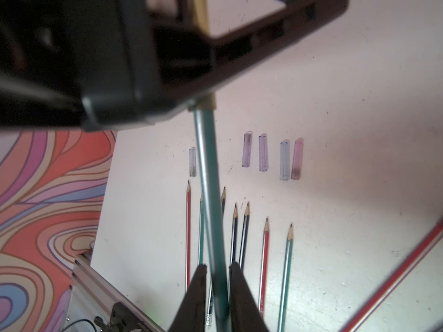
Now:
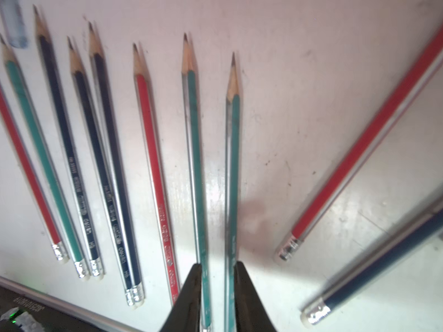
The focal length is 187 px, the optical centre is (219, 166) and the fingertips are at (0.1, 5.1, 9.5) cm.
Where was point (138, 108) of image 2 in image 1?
[262, 245]
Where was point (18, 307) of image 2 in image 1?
[141, 329]
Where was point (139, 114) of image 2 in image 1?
[262, 247]
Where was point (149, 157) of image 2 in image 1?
[262, 268]
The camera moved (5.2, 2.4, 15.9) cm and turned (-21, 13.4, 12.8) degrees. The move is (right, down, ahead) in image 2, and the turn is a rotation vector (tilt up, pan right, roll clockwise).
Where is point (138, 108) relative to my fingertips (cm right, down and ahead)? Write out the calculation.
In image 1: (262, 245)
Lens distortion: small
Without the rotation = (262, 245) rotated by (21, -13.4, -12.8) degrees = (223, 166)
Disparity in x = 223 - 138 = 85 px
Pixels from centre = 223 - 219 = 4 px
Depth = (focal length · move right - pixels from centre · move ahead) / disparity = (187 · 5.2 - 4 · 15.9) / 85 = (972.4 - 63.6) / 85 = 908.8 / 85 = 10.7 cm
Right of the camera ≈ -4.7 cm
Down from the camera ≈ -3.1 cm
From the fingertips = (right, down, depth) - fingertips = (-4.7, -3.1, 10.7) - (0.1, 5.1, 9.5) = (-4.8, -8.2, 1.2) cm
Between the fingers? no
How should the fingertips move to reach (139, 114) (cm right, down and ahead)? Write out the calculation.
In image 1: (262, 247)
Lens distortion: small
Without the rotation = (262, 247) rotated by (21, -13.4, -12.8) degrees = (224, 167)
Disparity in x = 224 - 139 = 85 px
Pixels from centre = 224 - 219 = 5 px
Depth = (focal length · move right - pixels from centre · move ahead) / disparity = (187 · 5.2 - 5 · 15.9) / 85 = (972.4 - 79.5) / 85 = 892.9 / 85 = 10.5 cm
Right of the camera ≈ -4.5 cm
Down from the camera ≈ -2.7 cm
From the fingertips = (right, down, depth) - fingertips = (-4.5, -2.7, 10.5) - (0.1, 5.1, 9.5) = (-4.6, -7.8, 1.0) cm
Between the fingers? no
